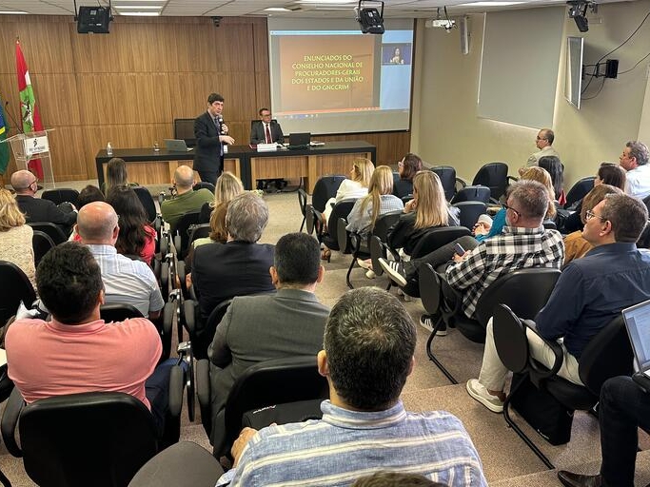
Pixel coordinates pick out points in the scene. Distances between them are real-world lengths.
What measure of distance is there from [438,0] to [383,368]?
19.7ft

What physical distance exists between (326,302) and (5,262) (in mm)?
2504

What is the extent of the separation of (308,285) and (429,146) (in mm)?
9154

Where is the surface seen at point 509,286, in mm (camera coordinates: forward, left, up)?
(2741, -949, -223)

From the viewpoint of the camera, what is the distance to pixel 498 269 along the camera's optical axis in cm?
293

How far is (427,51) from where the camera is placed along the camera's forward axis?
10.4 metres

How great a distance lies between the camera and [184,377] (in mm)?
2357

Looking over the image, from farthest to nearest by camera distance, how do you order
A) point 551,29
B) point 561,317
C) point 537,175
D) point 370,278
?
point 551,29
point 370,278
point 537,175
point 561,317

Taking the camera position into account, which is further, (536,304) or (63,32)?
(63,32)

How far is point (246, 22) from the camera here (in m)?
9.61

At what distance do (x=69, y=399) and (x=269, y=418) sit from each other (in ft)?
1.99

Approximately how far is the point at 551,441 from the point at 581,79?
17.9 ft

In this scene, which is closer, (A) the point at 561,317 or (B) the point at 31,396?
(B) the point at 31,396

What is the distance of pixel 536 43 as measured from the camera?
7518mm

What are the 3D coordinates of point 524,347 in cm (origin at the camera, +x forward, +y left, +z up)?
(251, -94, -49)

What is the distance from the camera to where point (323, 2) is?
6539mm

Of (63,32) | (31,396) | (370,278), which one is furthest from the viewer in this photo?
(63,32)

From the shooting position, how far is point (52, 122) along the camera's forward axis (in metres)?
9.26

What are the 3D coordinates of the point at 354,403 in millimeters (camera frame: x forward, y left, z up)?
(1127, -62, -340)

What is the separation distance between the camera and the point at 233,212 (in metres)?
2.81

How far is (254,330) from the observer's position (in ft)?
6.56

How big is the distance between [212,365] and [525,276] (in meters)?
1.61

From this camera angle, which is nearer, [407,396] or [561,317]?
[561,317]
